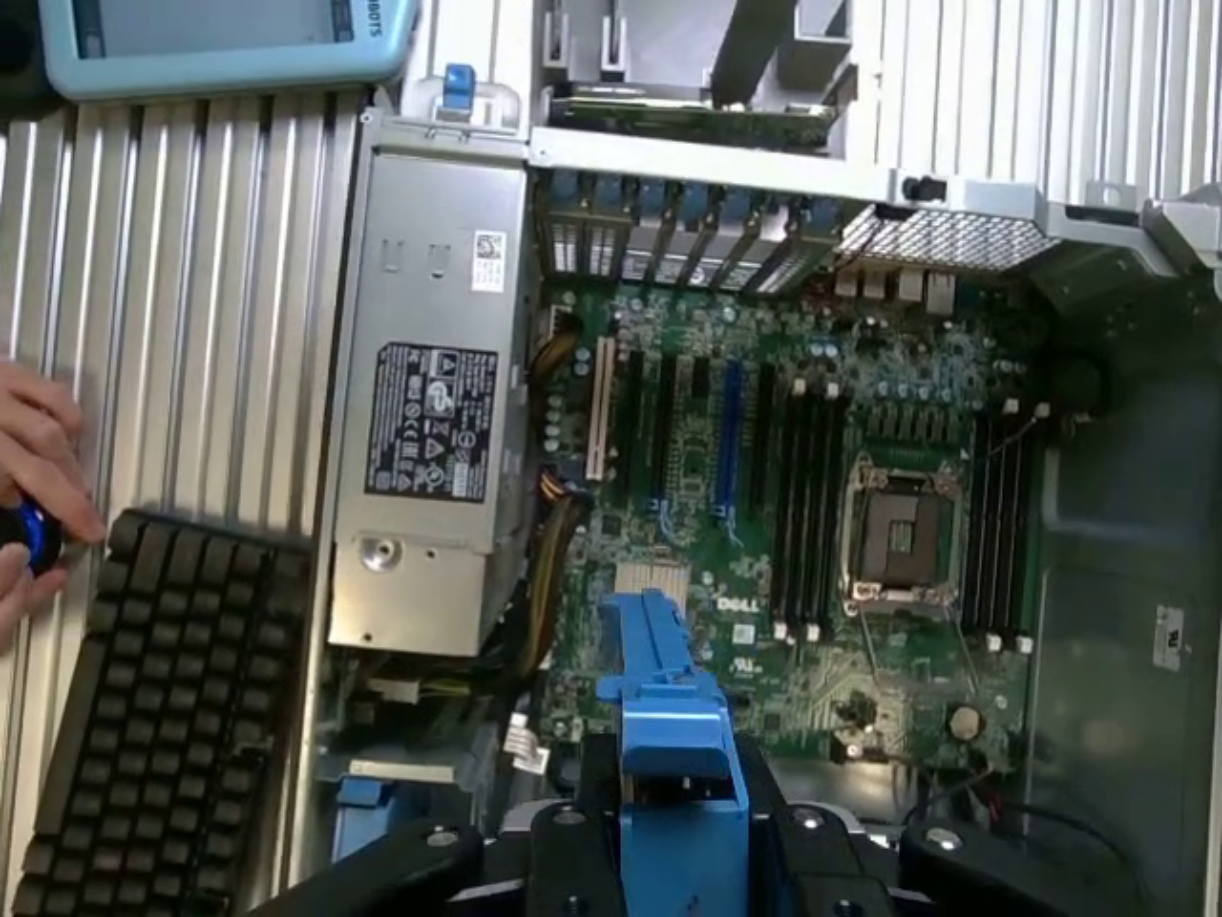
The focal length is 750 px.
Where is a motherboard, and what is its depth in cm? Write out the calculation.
Position in the image: (812, 467)
Endpoints: (779, 755), (796, 300)
Apparent span = sqrt((796 - 779)^2 + (755 - 300)^2) = 455 px
Real span ≈ 28.6 cm
Distance = focal length * real span / apparent span = 750 * 28.6 / 455 = 47.1 cm
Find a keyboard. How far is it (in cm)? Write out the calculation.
Position in the image: (184, 673)
Endpoints: (65, 707), (271, 760)
Apparent span = sqrt((271 - 65)^2 + (760 - 707)^2) = 213 px
Real span ≈ 12.2 cm
Distance = focal length * real span / apparent span = 750 * 12.2 / 213 = 43.0 cm
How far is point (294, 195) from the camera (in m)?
0.48
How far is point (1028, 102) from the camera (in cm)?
50.6
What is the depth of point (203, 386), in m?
0.48
